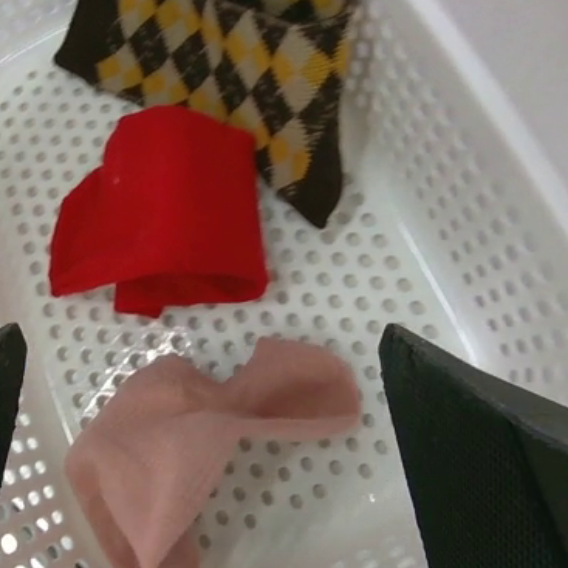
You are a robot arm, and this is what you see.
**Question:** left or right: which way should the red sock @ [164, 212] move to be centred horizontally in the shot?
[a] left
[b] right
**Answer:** [b] right

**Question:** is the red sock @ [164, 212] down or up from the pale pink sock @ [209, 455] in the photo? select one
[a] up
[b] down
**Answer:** [a] up

